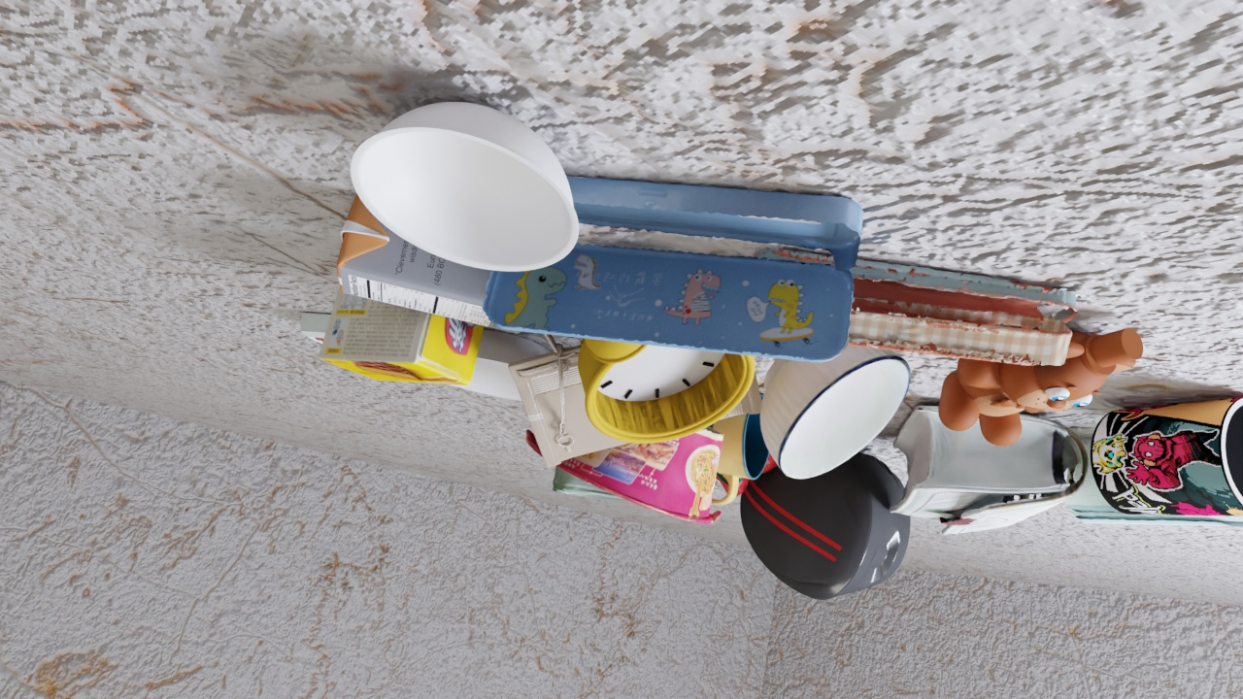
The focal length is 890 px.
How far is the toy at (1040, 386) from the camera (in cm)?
57.1
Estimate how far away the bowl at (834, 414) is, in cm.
65.5
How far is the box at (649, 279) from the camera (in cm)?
47.7
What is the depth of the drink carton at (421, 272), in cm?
58.4
